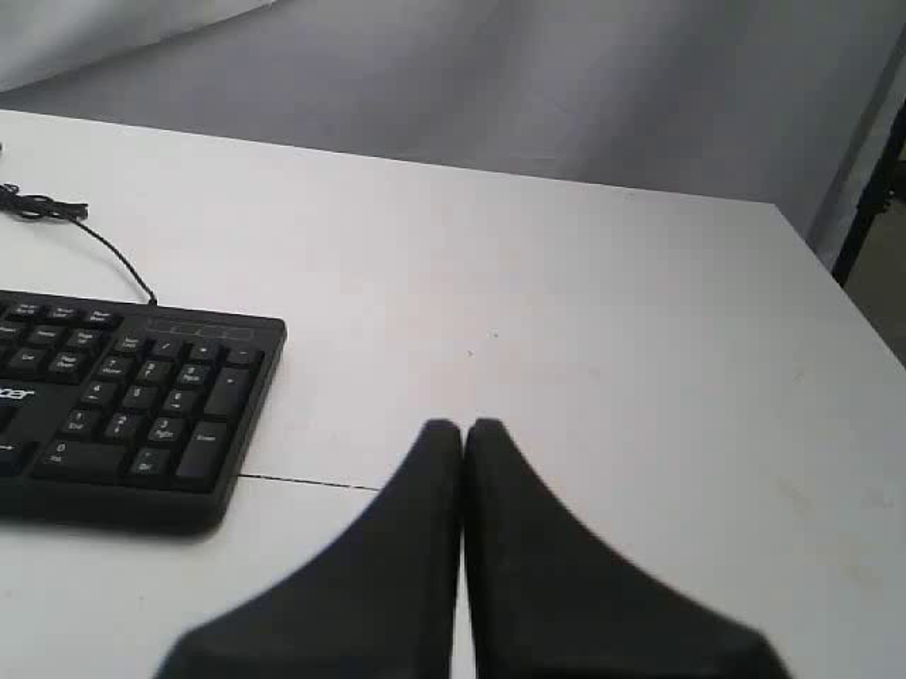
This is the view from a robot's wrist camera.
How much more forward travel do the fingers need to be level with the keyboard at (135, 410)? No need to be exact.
19 centimeters
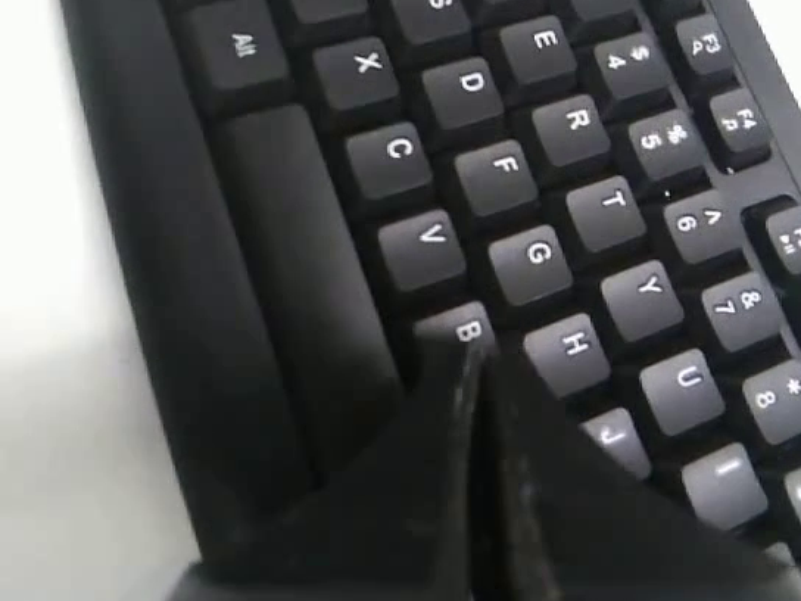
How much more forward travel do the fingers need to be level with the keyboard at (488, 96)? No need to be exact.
5 centimeters
